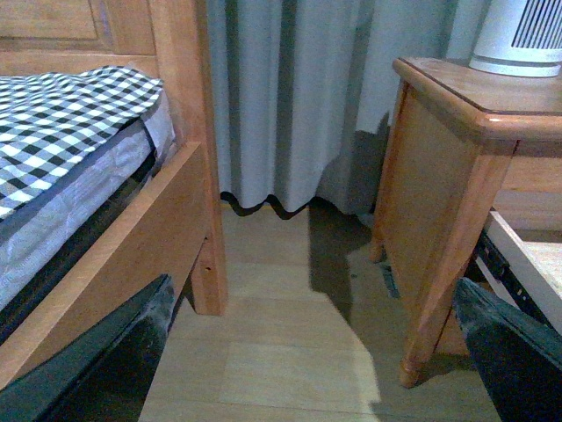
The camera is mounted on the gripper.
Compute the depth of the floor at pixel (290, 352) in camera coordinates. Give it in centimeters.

The camera is 66 cm from the floor at pixel (290, 352).

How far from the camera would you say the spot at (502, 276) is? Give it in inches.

It's 15 in away.

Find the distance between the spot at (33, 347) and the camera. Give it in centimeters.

21 cm, roughly.

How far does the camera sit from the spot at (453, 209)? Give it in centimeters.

I'd estimate 43 cm.

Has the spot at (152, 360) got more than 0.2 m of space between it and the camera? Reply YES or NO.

NO

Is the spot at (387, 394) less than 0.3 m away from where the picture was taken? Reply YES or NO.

NO

